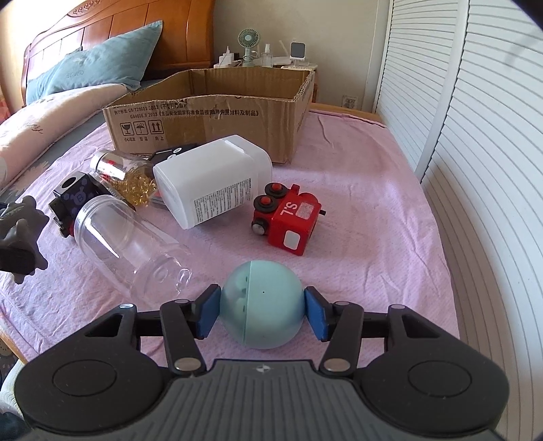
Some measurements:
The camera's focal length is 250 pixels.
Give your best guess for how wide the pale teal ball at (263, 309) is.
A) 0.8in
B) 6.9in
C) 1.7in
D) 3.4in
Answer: C
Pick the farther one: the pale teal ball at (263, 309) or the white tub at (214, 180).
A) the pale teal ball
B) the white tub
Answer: B
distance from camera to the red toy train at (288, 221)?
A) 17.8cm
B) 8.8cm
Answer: A
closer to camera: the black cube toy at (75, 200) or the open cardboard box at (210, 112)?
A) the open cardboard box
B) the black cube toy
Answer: B
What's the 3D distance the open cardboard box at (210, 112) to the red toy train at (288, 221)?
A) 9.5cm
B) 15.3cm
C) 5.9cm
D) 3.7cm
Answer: B
